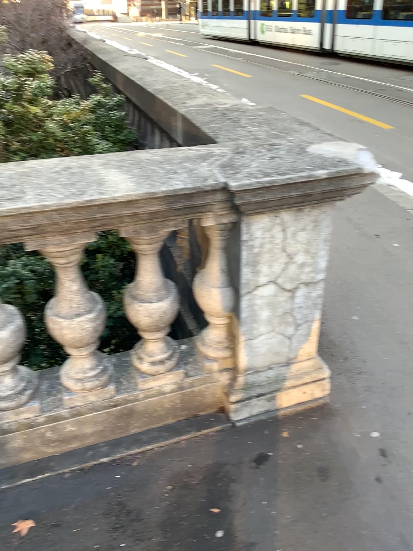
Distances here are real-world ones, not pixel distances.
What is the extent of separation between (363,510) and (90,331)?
1119 millimetres

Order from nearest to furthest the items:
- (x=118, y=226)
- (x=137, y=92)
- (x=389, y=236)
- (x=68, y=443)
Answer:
(x=118, y=226), (x=68, y=443), (x=137, y=92), (x=389, y=236)

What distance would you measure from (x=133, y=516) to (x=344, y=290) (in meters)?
1.75

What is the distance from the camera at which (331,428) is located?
1846mm

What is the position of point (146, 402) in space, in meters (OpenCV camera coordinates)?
(-0.23, 0.52, 1.79)

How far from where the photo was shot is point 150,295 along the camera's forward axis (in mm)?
1601

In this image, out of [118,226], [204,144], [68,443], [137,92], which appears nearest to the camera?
[118,226]

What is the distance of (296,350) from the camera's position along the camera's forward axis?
1.87 metres

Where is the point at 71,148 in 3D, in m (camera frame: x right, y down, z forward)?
(-0.82, -0.73, 2.77)

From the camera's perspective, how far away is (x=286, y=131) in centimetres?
167

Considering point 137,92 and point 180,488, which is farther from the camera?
point 137,92

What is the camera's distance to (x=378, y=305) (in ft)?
8.46

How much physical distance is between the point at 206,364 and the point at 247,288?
1.34ft

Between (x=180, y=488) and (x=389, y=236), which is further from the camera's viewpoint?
(x=389, y=236)

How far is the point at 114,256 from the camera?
2.65 meters

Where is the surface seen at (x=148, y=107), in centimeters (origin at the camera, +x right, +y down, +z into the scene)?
(-35, -99, 279)

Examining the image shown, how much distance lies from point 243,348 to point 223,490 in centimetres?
51

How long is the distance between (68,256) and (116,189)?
330mm

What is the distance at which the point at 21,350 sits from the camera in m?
2.37

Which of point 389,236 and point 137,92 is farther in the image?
point 389,236

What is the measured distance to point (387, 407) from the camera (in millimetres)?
1943

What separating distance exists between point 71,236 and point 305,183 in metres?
0.71

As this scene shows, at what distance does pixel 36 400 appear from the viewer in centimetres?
166
